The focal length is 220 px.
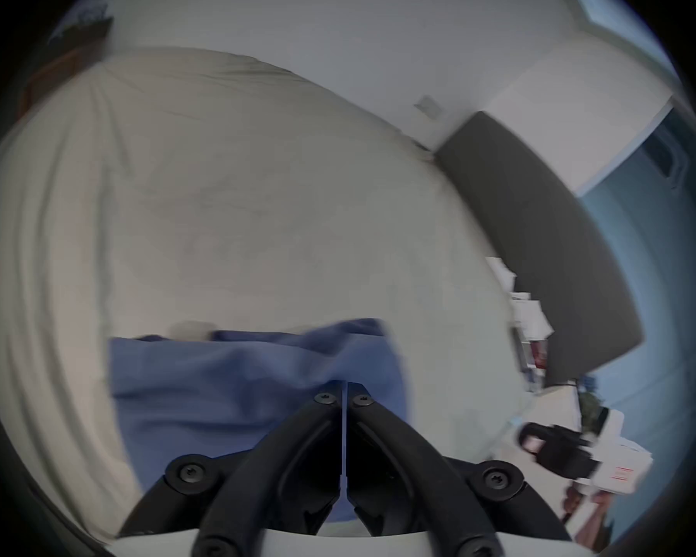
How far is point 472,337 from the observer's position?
0.39 meters

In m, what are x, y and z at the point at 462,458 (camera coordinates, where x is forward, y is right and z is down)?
(0.230, 0.175, 0.271)

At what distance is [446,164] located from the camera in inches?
46.87

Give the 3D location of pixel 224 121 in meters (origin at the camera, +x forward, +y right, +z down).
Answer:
(0.323, -0.245, -0.315)

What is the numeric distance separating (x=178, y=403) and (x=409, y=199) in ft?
2.03

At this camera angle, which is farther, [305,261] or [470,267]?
[470,267]

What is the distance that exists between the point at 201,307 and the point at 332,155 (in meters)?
0.43

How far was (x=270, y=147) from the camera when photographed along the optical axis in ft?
1.15

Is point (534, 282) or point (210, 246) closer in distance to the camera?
point (210, 246)

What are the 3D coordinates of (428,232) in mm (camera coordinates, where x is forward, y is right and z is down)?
(514, 198, -113)

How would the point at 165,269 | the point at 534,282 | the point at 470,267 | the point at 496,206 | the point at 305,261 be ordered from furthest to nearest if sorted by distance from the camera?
the point at 496,206, the point at 534,282, the point at 470,267, the point at 305,261, the point at 165,269

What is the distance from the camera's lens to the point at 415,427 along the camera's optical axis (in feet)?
0.73

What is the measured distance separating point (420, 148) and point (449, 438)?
4.798ft

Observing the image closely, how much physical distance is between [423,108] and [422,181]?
0.75 m

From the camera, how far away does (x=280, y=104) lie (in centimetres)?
49.3

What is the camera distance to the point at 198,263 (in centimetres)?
18.9

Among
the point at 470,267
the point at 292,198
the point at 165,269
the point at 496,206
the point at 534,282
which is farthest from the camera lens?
the point at 496,206

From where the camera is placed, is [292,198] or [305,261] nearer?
[305,261]

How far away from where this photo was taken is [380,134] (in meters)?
0.84

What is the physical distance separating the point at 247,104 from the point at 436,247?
592 millimetres

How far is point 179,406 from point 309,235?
0.807 feet

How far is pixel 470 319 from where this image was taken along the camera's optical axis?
42.5 centimetres

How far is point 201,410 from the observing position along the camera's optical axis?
0.401 feet
